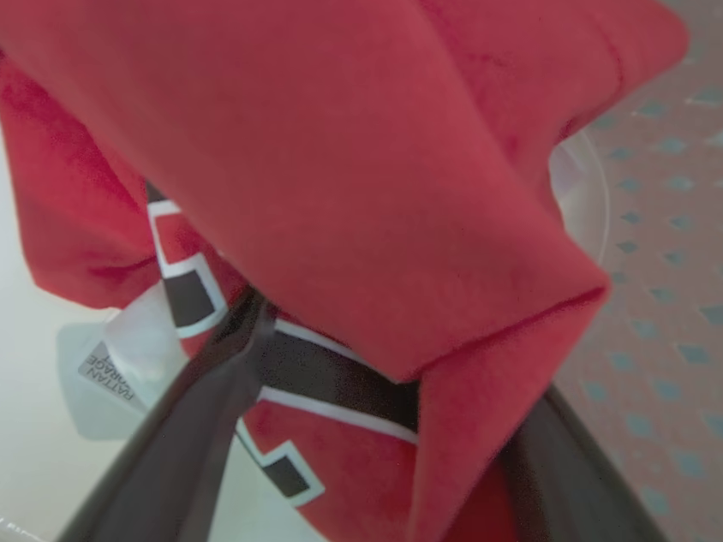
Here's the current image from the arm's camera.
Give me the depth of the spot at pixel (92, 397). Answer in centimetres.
14.7
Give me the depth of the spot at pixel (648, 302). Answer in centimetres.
14.2
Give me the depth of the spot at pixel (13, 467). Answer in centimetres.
14.6
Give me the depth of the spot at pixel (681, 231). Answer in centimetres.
12.9
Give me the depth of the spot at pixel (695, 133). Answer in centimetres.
11.0
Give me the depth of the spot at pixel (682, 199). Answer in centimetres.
12.6
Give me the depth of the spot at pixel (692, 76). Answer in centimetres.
10.0
